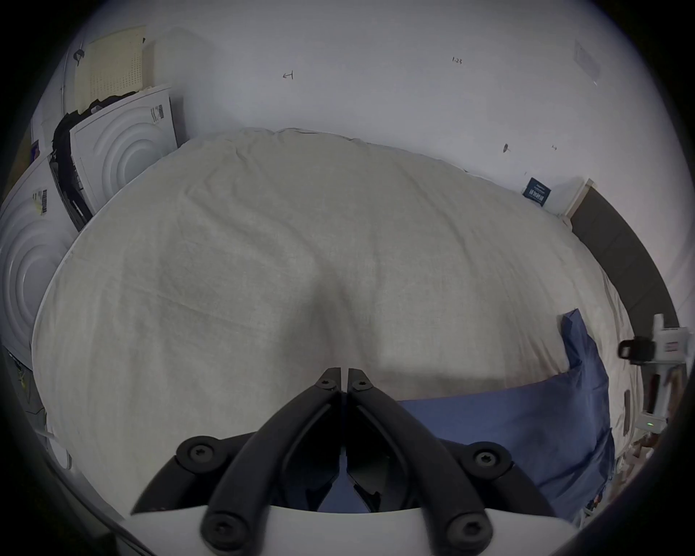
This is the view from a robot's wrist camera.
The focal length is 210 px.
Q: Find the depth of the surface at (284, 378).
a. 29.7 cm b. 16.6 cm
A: b
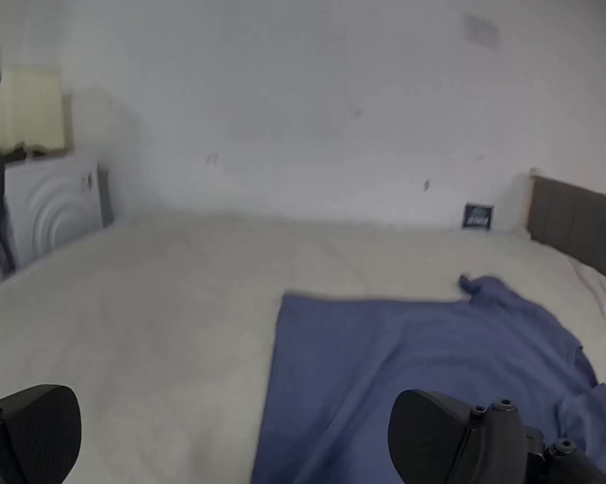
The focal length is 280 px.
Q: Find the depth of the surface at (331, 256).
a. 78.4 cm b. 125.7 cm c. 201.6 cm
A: a
